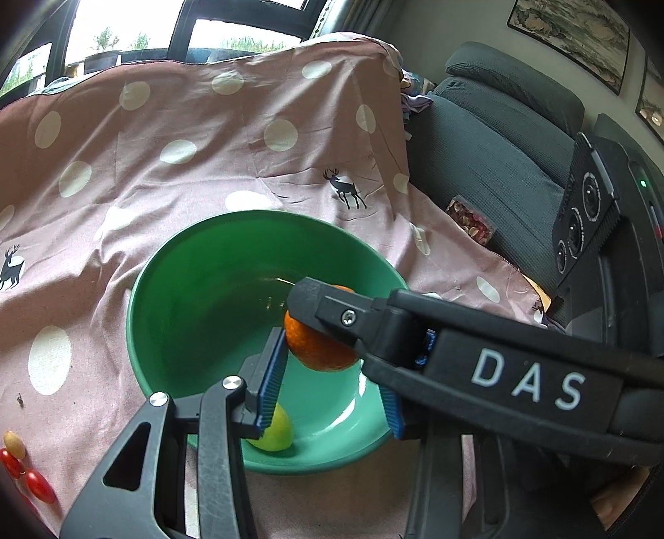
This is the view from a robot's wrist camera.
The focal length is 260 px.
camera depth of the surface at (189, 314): 19 centimeters
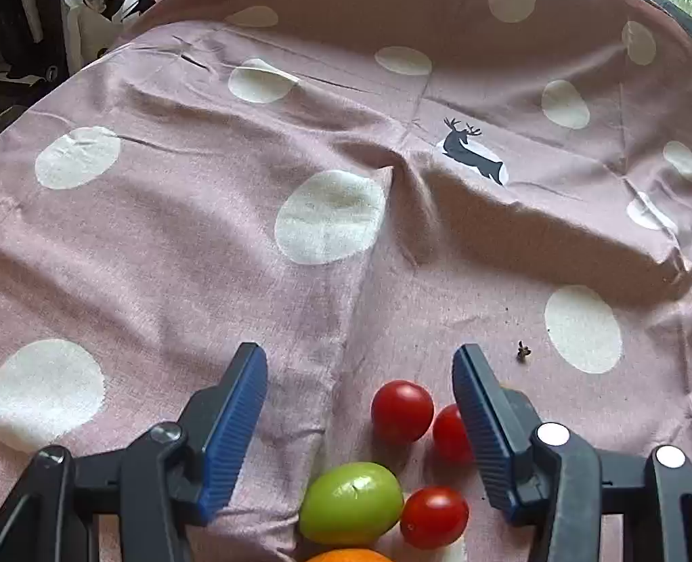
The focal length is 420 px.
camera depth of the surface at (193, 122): 28 centimeters
